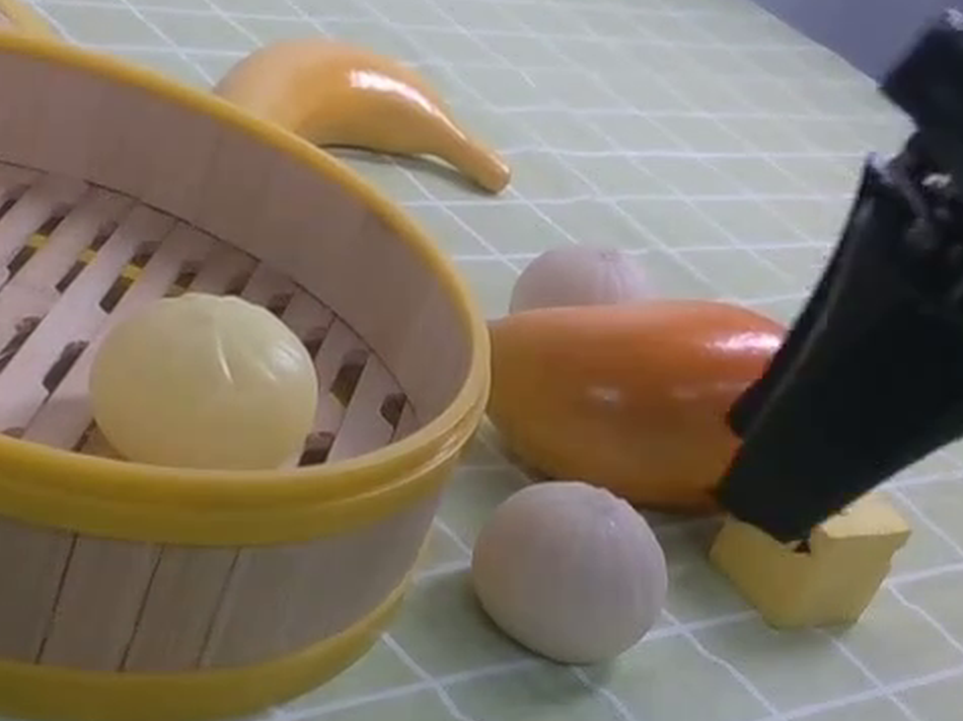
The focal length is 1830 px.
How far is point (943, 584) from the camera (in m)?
0.587
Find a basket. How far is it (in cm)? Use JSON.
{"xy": [49, 582], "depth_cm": 38.1}
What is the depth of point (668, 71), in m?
0.942
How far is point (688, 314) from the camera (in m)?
0.556
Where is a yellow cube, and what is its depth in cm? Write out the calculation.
Location: (805, 582)
Endpoints: (731, 582), (897, 552)
Size in the image = sqrt((897 - 731)^2 + (582 - 552)^2) = 169 px
True size ≈ 4.7 cm
Distance from the camera = focal length * true size / size in the image = 1830 * 4.7 / 169 = 50.9 cm
